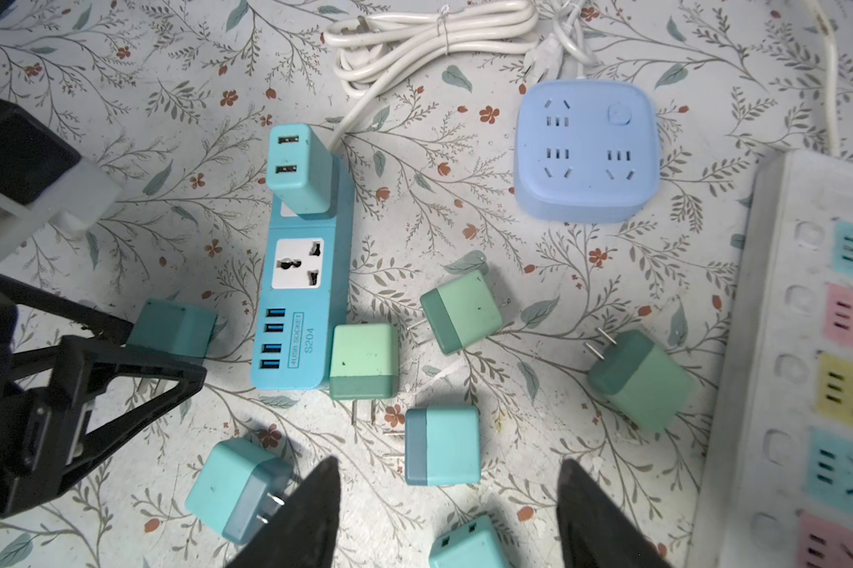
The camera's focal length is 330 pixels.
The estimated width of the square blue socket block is 10 cm.
